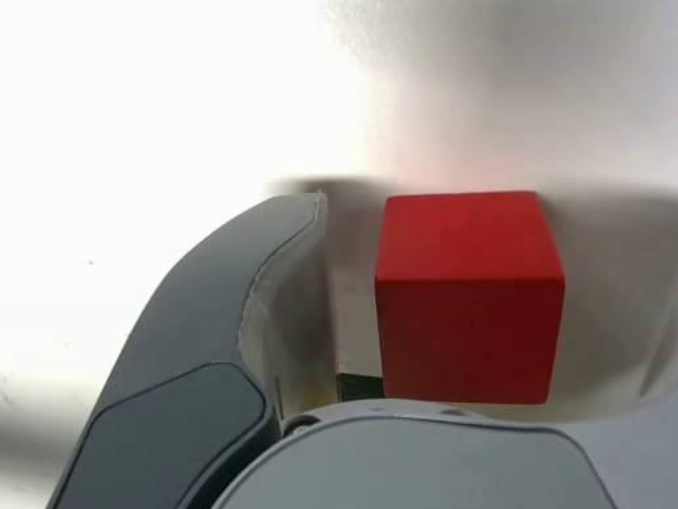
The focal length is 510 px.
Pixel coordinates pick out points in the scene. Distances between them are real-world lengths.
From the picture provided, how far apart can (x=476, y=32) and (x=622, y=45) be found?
3.2 cm

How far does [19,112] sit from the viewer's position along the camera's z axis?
0.146 meters

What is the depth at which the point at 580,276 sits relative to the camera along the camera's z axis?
0.497ft

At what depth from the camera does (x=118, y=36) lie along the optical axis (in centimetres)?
12.9

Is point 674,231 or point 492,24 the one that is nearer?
point 492,24

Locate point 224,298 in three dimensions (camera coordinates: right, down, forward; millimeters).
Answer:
(-19, 7, 86)

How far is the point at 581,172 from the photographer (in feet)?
0.438

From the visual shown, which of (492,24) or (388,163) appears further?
(388,163)

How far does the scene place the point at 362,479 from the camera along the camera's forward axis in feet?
0.182

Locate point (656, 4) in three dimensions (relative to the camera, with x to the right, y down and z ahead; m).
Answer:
(0.068, -0.054, 0.110)

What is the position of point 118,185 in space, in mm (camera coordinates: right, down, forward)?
(-68, -21, 156)

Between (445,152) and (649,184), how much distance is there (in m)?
0.053

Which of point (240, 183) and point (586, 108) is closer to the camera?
point (586, 108)

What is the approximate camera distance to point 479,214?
128 millimetres

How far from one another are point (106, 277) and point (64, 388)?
0.251 ft

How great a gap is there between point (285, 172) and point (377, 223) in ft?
0.100

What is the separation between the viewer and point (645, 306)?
6.07 inches

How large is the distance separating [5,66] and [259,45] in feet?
0.245

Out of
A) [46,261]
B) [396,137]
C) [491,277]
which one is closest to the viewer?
[491,277]

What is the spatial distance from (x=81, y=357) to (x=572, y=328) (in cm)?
18.5

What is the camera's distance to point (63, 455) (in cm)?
25.4

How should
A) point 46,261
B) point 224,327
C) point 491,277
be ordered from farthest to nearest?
point 46,261 > point 491,277 > point 224,327

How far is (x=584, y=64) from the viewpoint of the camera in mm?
119
